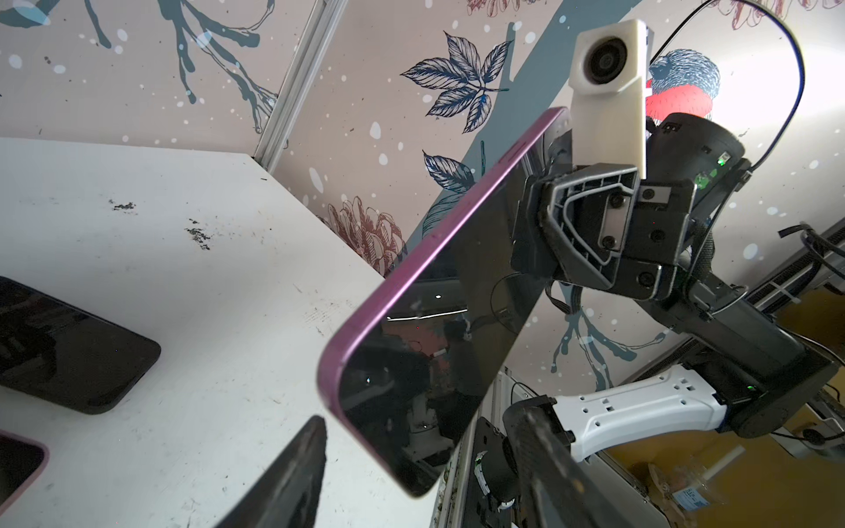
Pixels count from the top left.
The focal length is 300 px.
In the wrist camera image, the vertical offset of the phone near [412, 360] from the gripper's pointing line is 31 mm up.
